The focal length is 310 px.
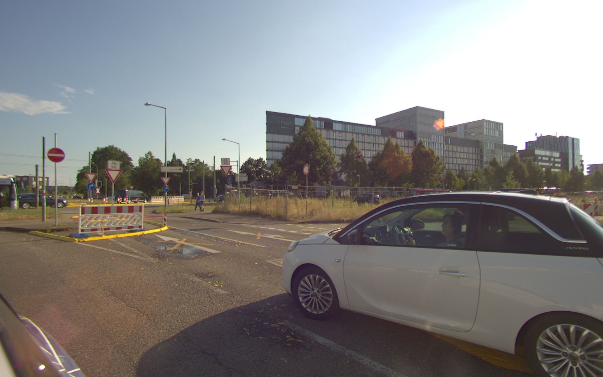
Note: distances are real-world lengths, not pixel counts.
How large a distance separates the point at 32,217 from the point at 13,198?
12.8 m

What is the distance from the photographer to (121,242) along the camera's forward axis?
10371mm

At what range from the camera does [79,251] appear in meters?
8.57

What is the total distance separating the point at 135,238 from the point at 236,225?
556 cm

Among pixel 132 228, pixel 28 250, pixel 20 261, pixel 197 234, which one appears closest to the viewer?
pixel 20 261

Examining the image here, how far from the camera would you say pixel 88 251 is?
8.49 meters

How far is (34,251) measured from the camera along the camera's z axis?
8546mm

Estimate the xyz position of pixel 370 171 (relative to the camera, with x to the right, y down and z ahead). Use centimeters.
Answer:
(1533, -328, 6539)

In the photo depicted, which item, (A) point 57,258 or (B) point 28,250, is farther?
(B) point 28,250

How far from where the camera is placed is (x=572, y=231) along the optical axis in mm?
2324

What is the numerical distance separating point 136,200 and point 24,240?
36.0 meters

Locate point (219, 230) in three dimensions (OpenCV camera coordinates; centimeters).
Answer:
(-351, 188, 1427)

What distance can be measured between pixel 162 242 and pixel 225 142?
41819 mm

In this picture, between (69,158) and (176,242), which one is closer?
(176,242)

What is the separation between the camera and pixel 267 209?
777 inches

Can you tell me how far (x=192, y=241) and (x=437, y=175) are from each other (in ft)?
227

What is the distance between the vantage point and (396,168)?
61702 millimetres

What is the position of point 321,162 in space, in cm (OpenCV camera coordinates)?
(387, -382, 5017)

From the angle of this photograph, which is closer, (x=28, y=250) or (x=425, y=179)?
(x=28, y=250)

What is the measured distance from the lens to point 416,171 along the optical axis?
6751 cm

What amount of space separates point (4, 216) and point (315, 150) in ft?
128

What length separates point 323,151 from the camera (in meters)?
51.7

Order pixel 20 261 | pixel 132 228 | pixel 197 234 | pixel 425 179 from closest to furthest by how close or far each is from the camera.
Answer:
pixel 20 261, pixel 197 234, pixel 132 228, pixel 425 179
